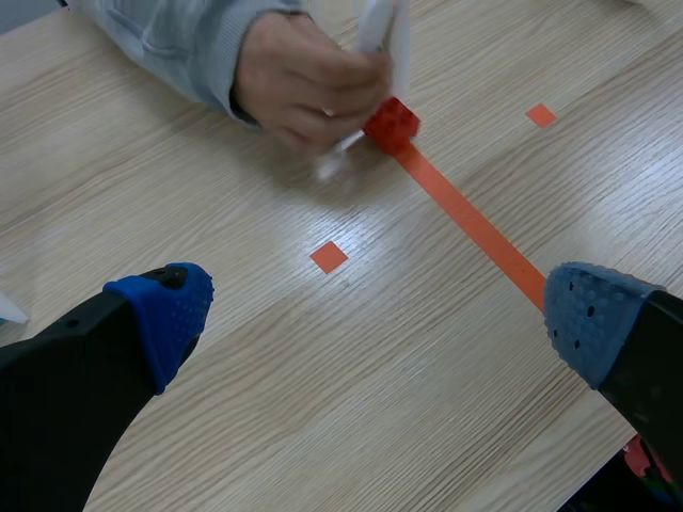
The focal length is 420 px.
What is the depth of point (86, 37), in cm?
40.7
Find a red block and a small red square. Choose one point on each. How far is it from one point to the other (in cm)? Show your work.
Red block: pixel (392, 127), depth: about 32.2 cm
Small red square: pixel (328, 256), depth: about 30.6 cm
Offset in the image plane: about 11.1 cm
Depth offset = 32.2 - 30.6 = 1.6 cm
Straight-line distance = sqrt(offset in the image plane^2 + depth offset^2) = sqrt(11.1^2 + 1.6^2) = 11.2 cm
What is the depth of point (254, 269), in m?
0.30
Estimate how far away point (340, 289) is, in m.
0.30
